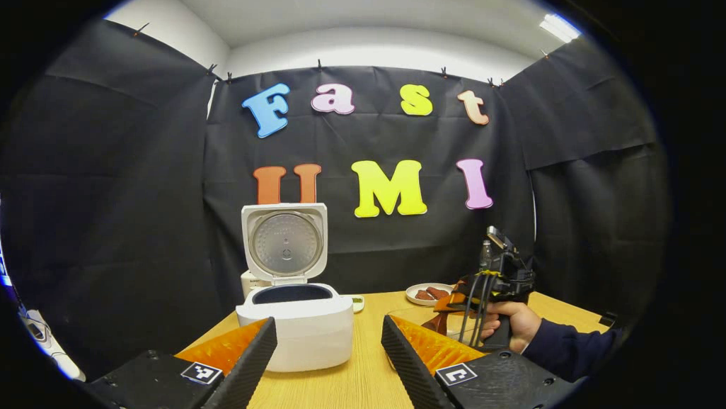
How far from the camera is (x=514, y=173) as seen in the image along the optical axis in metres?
1.138

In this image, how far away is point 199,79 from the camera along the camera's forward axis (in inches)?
32.17

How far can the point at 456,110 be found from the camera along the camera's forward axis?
46.49 inches

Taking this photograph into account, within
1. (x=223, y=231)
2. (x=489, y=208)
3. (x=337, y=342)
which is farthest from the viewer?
(x=489, y=208)

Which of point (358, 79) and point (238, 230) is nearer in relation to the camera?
point (238, 230)

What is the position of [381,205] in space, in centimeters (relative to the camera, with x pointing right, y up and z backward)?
(8.6, -0.7, -106.9)

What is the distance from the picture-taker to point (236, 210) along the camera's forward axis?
0.947m

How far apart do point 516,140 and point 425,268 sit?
3.593ft

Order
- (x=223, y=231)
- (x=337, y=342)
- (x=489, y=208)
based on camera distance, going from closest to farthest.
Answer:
1. (x=337, y=342)
2. (x=223, y=231)
3. (x=489, y=208)

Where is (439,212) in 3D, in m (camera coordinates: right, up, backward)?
(0.381, -0.039, -1.080)

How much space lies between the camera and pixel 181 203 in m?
0.746

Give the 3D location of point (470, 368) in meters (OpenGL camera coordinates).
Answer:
(0.048, -0.075, -0.061)

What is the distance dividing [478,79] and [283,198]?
1.607 metres

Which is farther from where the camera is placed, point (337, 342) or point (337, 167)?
point (337, 167)

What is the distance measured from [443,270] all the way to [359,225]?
497mm

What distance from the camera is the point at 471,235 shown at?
1.074 m

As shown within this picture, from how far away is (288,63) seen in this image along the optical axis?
43.93 inches

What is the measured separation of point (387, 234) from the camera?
1.043m

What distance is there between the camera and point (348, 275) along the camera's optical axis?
3.263 ft

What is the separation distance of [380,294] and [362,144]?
0.808m

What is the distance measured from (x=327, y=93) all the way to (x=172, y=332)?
153.2 centimetres

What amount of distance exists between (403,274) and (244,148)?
3.510 ft

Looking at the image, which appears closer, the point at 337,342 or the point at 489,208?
the point at 337,342
